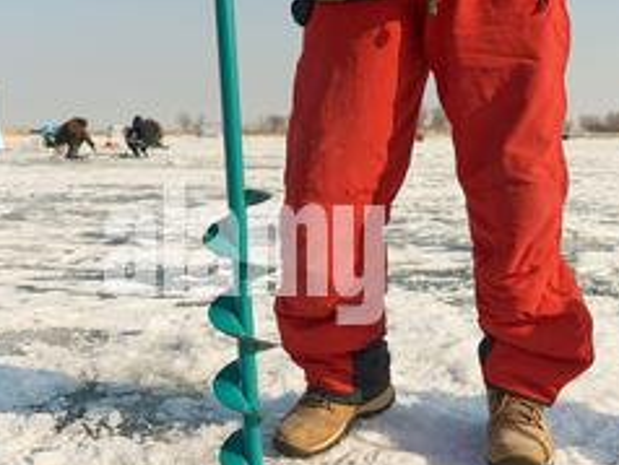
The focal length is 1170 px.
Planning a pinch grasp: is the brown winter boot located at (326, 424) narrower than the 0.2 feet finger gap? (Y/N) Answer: N
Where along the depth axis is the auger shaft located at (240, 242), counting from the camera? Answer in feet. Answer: 6 feet
